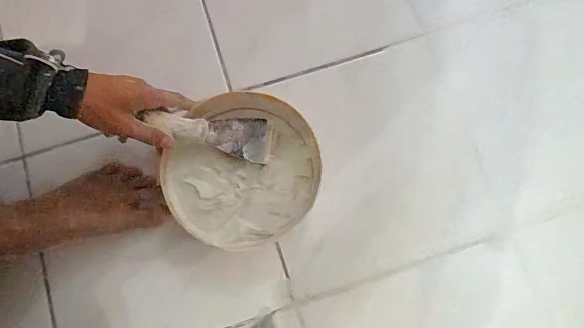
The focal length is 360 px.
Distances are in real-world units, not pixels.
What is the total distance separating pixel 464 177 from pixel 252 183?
0.956 ft

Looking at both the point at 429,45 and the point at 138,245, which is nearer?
the point at 138,245

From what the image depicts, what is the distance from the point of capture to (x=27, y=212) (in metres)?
0.436

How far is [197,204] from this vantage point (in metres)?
0.471

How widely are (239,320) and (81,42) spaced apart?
492 millimetres

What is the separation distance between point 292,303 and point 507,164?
346 millimetres

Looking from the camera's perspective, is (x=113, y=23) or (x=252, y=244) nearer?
(x=252, y=244)

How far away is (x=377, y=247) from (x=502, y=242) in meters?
0.162

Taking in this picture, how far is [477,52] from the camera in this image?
51.1cm

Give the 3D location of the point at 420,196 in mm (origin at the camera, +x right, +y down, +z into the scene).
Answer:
(177, 45, 501)

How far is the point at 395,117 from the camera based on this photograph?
52.7 cm

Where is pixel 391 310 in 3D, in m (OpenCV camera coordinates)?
(0.127, 0.187, 0.464)

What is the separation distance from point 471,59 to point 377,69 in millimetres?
130

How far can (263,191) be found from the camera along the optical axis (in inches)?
19.42

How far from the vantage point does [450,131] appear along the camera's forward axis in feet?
1.686

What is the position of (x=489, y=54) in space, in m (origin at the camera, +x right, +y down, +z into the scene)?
(0.275, -0.152, 0.507)

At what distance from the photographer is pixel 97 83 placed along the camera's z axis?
40.2 centimetres

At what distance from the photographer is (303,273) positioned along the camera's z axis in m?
0.473

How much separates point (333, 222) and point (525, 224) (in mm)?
251

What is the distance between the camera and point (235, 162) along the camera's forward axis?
1.624 ft
